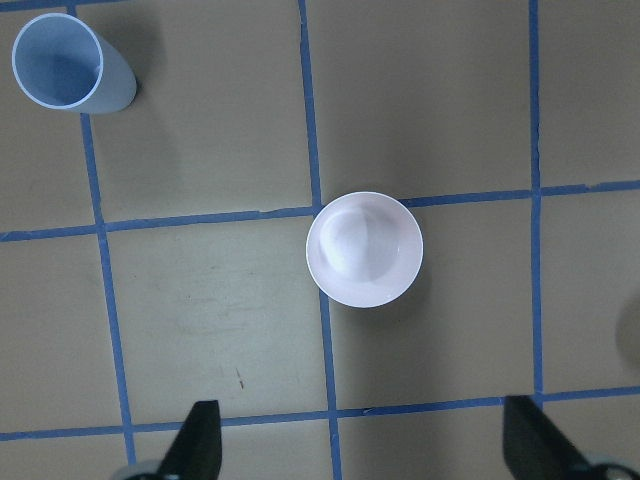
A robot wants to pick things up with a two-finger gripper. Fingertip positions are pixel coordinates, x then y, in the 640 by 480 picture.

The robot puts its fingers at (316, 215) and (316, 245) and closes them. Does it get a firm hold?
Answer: No

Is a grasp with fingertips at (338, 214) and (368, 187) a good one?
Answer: No

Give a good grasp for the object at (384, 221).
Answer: [[367, 217], [382, 187]]

